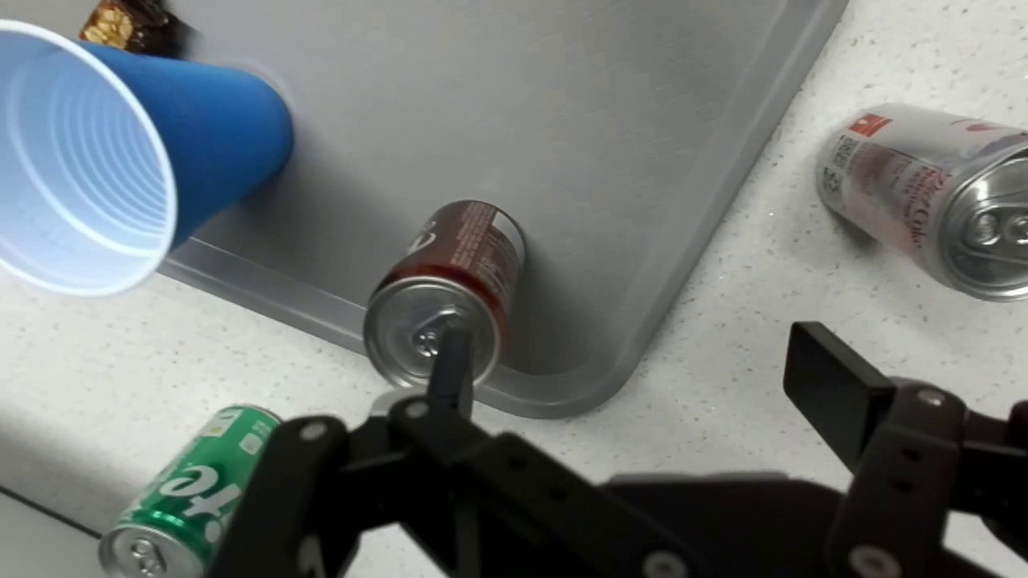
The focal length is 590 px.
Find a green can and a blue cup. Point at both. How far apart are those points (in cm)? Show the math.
Green can: at (158, 544), depth ≈ 29.2 cm
Blue cup: at (123, 203), depth ≈ 25.5 cm
Offset in the image plane ≈ 16.5 cm
Depth offset = 29.2 - 25.5 = 3.7 cm
Distance = sqrt(offset in the image plane^2 + depth offset^2) = sqrt(16.5^2 + 3.7^2) = 16.9 cm
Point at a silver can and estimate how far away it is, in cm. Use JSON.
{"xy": [922, 169], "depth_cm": 20.6}
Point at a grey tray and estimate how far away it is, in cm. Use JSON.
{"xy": [580, 111], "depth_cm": 28.9}
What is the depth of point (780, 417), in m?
0.348
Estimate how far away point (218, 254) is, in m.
0.334
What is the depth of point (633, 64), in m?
0.279
